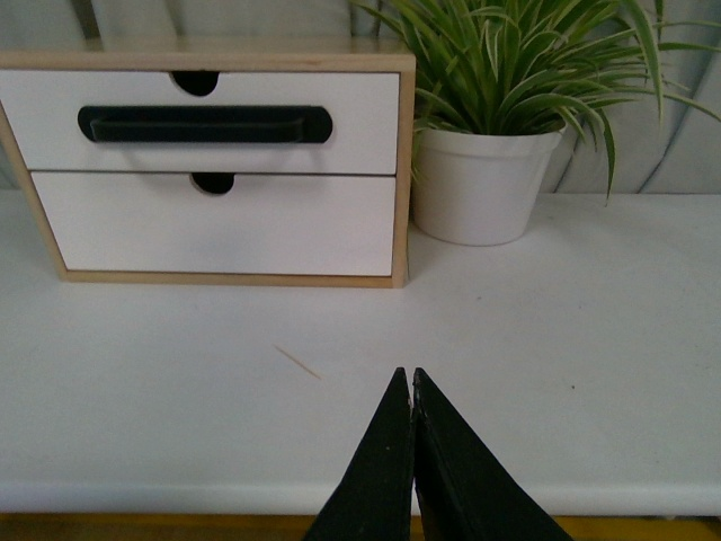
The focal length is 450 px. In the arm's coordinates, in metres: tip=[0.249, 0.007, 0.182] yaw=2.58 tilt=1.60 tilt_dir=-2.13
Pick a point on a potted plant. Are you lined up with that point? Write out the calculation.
Potted plant: pixel (579, 72)
Going straight down, the gripper lands: below the image
Gap right in the image ≈ 0.201 m
Gap up in the image ≈ 0.394 m
Image right, in the arm's axes = (cos(yaw), sin(yaw)) = (cos(2.58), sin(2.58)) = (-0.846, 0.533)
Image up, in the arm's axes = (-sin(yaw), cos(yaw)) = (-0.533, -0.846)
Move = gap right · image right + gap up · image up = 0.201 · (-0.846, 0.533) + 0.394 · (-0.533, -0.846) = (-0.380, -0.226) m
New position = tip + move = (0.249, 0.007) + (-0.380, -0.226) = (-0.131, -0.219) m
Distance to move = √((-0.380)² + (-0.226)²) = 0.442 m
Lined up (within 0.02 m)? 0.442 ≥ 0.02, so no
